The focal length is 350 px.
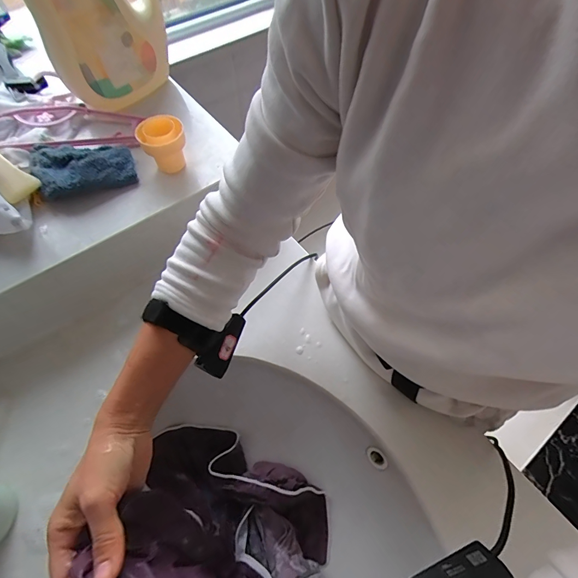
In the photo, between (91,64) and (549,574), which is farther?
(91,64)

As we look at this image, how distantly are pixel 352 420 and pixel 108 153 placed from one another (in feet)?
1.546

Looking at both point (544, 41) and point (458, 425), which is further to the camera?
point (458, 425)

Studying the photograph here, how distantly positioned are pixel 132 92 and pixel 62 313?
0.350 meters

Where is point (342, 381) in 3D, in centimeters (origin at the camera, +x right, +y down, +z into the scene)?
(6.6, 11.5, 43.7)

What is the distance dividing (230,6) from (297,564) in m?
1.463

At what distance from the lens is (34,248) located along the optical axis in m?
0.414

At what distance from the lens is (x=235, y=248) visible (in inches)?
13.31

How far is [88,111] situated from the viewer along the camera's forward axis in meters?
0.538

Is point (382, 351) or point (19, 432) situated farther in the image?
point (19, 432)

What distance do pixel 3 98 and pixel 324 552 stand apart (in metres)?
0.813

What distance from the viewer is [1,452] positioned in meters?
0.386

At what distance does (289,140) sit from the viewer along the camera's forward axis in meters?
0.244

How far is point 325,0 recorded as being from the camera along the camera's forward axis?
0.555 ft

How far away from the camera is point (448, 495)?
1.279 ft

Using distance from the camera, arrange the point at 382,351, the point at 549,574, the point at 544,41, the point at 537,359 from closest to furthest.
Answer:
the point at 544,41
the point at 537,359
the point at 549,574
the point at 382,351

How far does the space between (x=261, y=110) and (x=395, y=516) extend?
460mm

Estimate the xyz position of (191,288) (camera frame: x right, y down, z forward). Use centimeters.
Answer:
(-9.0, -0.1, 32.6)

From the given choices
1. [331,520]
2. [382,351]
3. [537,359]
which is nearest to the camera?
[537,359]

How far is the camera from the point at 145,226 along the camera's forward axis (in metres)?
0.449

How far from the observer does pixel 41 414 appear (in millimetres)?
415

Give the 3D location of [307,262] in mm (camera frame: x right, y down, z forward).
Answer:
(28, -39, 518)

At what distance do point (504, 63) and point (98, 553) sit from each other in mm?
380
